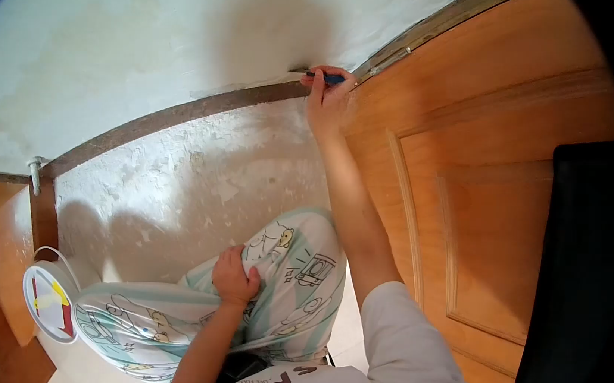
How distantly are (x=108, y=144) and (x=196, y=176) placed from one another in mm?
228

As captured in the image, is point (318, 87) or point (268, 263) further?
point (268, 263)

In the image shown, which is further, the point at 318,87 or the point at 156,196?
the point at 156,196

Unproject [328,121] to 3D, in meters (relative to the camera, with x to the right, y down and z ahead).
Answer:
(0.033, -0.103, 0.329)

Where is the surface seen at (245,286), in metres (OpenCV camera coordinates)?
(-0.108, 0.170, 0.374)

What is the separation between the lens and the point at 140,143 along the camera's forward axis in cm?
41.8

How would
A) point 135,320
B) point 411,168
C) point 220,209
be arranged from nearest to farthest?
1. point 135,320
2. point 411,168
3. point 220,209

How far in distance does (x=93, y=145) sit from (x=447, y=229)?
73.4 centimetres

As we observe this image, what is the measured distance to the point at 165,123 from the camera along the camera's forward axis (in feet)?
1.372

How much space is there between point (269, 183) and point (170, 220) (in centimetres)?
25.0

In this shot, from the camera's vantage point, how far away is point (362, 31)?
0.982 feet

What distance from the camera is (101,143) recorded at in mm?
331

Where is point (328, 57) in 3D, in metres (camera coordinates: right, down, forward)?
(0.046, -0.251, 0.377)

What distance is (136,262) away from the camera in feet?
1.326

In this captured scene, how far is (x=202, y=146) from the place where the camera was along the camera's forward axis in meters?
0.478

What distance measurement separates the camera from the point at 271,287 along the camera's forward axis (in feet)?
1.224

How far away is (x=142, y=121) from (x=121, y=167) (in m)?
0.137

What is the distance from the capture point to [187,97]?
1.154ft

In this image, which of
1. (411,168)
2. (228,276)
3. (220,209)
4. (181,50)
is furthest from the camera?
(220,209)

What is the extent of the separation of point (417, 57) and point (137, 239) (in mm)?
680

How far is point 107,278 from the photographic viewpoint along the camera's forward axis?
1.195ft

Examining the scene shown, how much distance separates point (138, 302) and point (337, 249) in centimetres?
36.4

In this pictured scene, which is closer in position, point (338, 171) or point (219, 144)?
point (338, 171)
